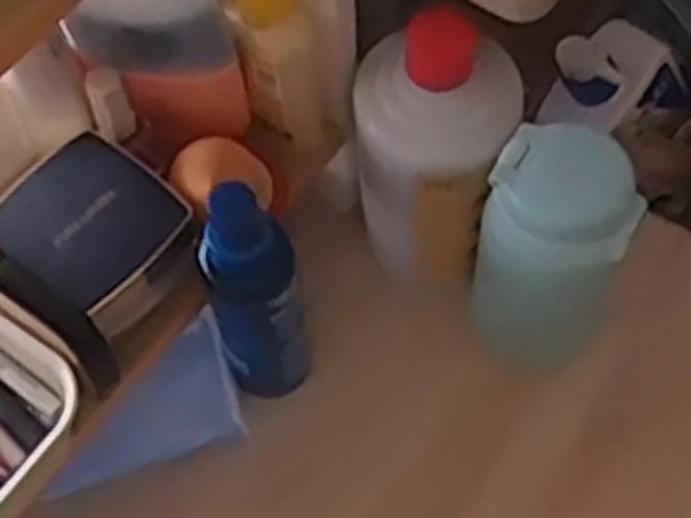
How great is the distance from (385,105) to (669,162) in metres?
0.26

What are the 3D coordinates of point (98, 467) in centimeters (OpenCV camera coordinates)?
(-12.3, 10.4, 56.9)

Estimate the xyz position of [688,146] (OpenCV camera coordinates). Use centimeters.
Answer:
(21.5, -7.1, 69.2)

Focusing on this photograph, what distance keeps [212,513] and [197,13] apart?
0.25 metres

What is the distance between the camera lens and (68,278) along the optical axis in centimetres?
47.8

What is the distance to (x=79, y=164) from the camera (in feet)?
1.65

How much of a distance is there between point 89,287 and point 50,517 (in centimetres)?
15.3

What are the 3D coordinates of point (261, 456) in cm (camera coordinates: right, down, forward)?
(-4.3, 10.1, 57.8)

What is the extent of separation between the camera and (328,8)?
49.2 centimetres

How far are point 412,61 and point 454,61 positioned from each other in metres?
0.02

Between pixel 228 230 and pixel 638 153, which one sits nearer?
pixel 228 230

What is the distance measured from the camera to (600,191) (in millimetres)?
467

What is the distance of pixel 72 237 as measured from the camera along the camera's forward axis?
48.0 cm

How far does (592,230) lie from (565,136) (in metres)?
0.04

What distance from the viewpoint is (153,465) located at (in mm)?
575

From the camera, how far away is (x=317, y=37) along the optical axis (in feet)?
1.67

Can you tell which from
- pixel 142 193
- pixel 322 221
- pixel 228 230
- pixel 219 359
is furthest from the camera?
pixel 322 221

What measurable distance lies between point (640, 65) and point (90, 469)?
39.4 cm

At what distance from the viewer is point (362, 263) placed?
24.67 inches

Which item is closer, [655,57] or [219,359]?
[219,359]

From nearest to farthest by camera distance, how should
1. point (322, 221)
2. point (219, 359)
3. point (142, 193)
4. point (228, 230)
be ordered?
point (228, 230), point (142, 193), point (219, 359), point (322, 221)

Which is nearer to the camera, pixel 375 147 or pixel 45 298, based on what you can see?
pixel 45 298

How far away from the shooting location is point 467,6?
18.79 inches
